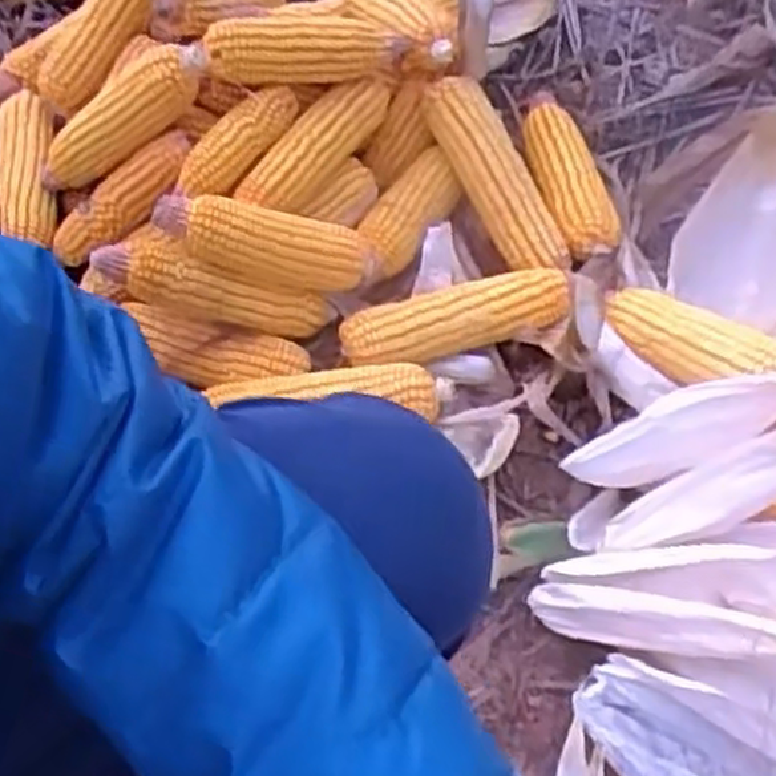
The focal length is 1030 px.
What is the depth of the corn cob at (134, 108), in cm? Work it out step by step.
Edge pixels: (43, 180), (204, 51)
Physical size ≈ 18.5 cm
Size in the image = sqrt((204 - 43)^2 + (180 - 51)^2) = 206 px
Depth = focal length * physical size / size in the image = 1030 * 18.5 / 206 = 92.5 cm
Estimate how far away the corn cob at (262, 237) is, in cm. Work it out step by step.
Edge pixels: (152, 218), (373, 270)
Physical size ≈ 18.8 cm
Size in the image = sqrt((373 - 152)^2 + (270 - 218)^2) = 227 px
Depth = focal length * physical size / size in the image = 1030 * 18.8 / 227 = 85.3 cm
